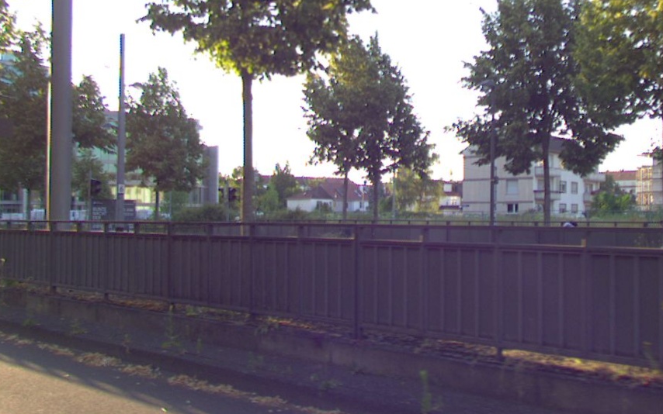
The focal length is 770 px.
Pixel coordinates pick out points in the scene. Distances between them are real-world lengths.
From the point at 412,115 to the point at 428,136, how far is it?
289 centimetres

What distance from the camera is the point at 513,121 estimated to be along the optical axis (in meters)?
29.7

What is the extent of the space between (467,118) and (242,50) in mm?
26173

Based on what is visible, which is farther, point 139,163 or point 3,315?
point 139,163

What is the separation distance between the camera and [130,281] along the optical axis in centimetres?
902

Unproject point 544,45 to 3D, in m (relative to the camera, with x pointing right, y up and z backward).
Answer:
(8.06, 5.93, -28.60)

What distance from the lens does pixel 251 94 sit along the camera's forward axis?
839 cm

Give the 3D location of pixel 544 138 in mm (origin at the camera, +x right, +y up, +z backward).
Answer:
(8826, 2769, -31396)

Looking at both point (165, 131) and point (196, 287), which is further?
point (165, 131)

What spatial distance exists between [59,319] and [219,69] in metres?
3.63

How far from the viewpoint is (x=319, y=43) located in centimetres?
799

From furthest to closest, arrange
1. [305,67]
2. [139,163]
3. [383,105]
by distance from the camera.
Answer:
[139,163]
[383,105]
[305,67]

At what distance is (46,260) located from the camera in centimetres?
1073

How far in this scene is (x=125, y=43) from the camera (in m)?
32.9

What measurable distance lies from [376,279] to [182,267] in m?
2.79

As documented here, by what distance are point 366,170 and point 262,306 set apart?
33197mm

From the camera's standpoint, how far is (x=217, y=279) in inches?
310

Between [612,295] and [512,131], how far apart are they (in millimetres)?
24853

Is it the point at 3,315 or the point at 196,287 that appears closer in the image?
the point at 196,287

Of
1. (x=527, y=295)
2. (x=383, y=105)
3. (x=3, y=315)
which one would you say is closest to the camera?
(x=527, y=295)

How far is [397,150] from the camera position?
38.1 m

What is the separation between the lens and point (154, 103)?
51.9 meters

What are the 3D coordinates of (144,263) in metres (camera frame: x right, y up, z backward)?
(-2.10, -0.62, -8.94)
